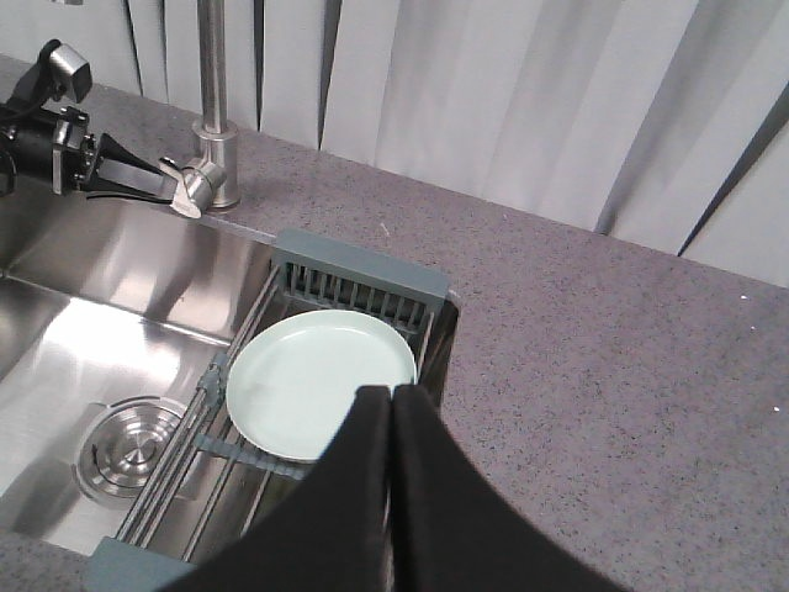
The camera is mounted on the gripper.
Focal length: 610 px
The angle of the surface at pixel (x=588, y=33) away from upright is 6°.
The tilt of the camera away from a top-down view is 43°.
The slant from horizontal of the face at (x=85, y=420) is 4°.
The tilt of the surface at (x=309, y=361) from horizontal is 9°.
